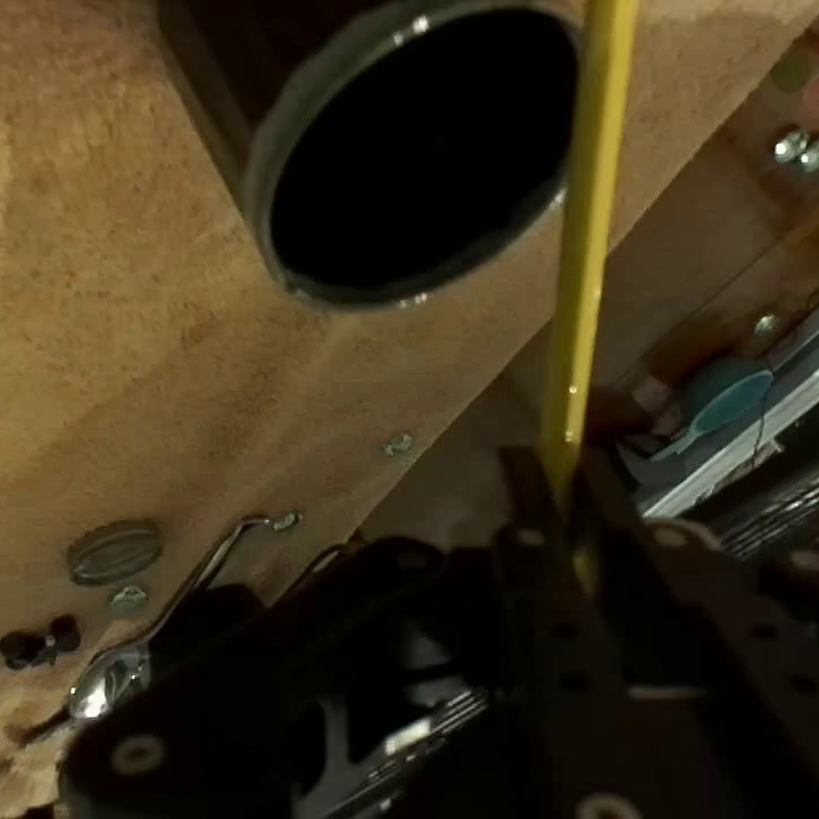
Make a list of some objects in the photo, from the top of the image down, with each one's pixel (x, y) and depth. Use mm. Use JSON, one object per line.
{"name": "metal nut", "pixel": [788, 148], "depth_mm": 394}
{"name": "metal nut", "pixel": [127, 601], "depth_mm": 454}

